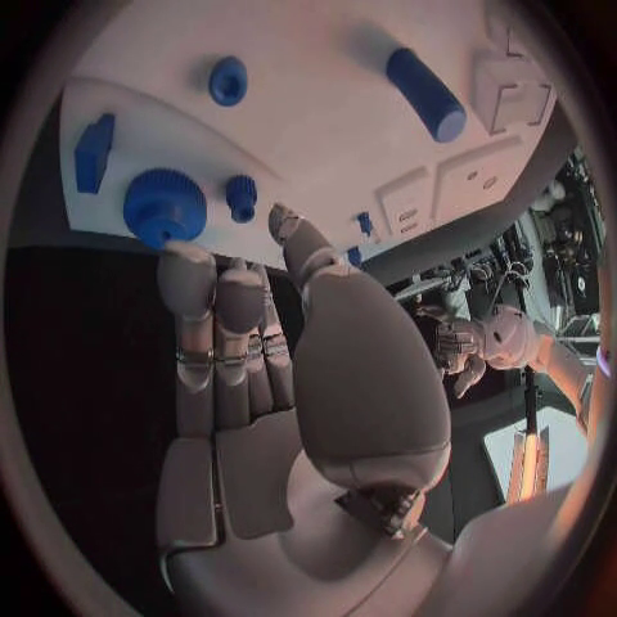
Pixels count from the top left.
Operator: How far is pixel (307, 139) from me, looking through this camera, in centimeters? Tell me briefly.
Robot: Around 8 centimetres.
Operator: For the log: distance between pixel (179, 179) and pixel (307, 139), in centimeters? Answer in a sentence.
Robot: They're about 8 centimetres apart.
Operator: Distance of pixel (364, 207) from camera < 7 centimetres?
Robot: No
Operator: Depth reading at pixel (179, 179), in centimeters? Answer in a sentence.
Robot: The depth is 8 centimetres.
Operator: Pixel (321, 214) — depth, in centimeters? Tell me briefly.
Robot: Looks like 16 centimetres.
Operator: Is pixel (217, 181) less than 20 centimetres away from where the picture was taken?
Robot: Yes
Operator: Checking: how far is pixel (257, 176) from my camera right now, in centimeters? Tell me briefly.
Robot: About 10 centimetres.
